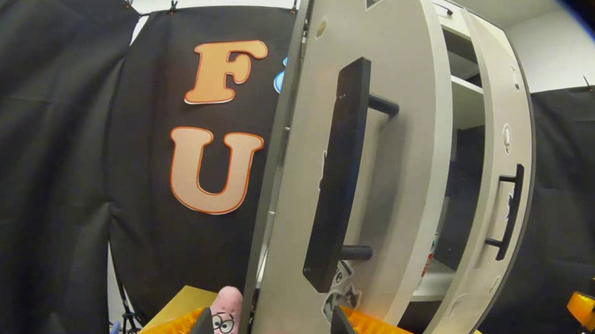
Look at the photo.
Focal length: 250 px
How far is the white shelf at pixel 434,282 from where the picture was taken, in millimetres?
412 millimetres.
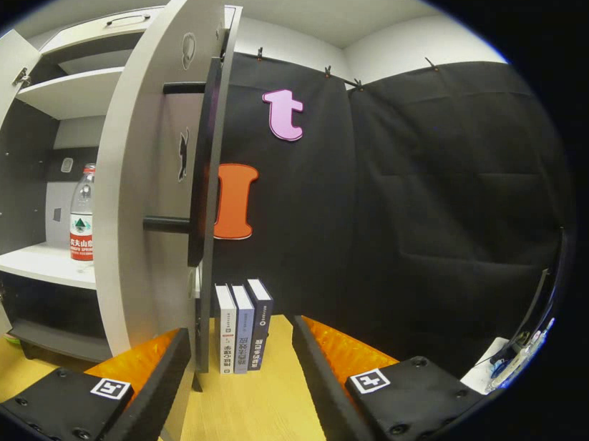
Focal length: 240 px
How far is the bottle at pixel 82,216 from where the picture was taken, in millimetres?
259 millimetres.
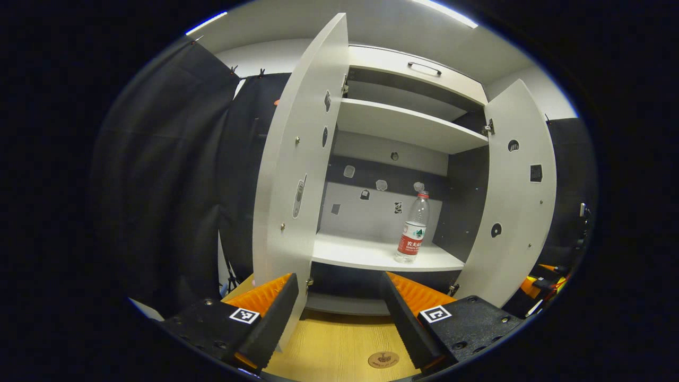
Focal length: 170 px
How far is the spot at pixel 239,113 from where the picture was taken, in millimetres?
809 millimetres.
